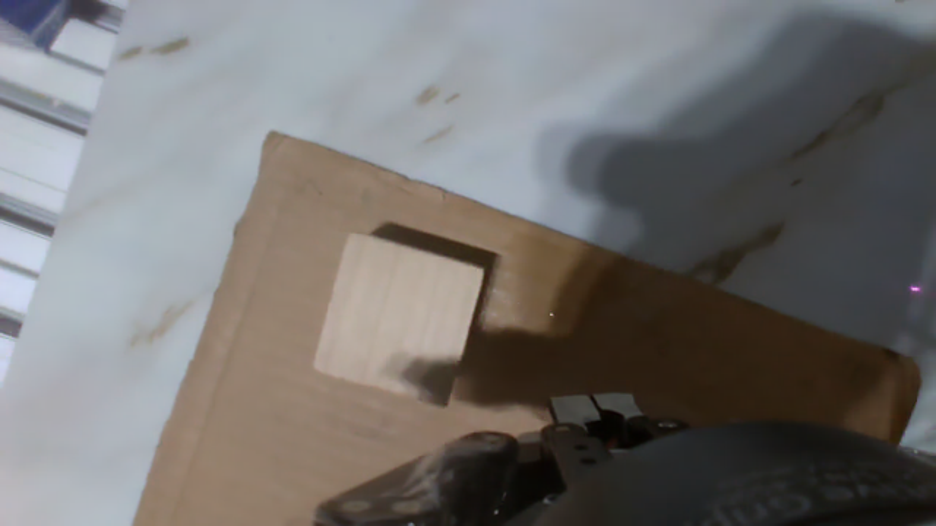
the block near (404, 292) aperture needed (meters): 0.047
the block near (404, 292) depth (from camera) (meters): 0.226
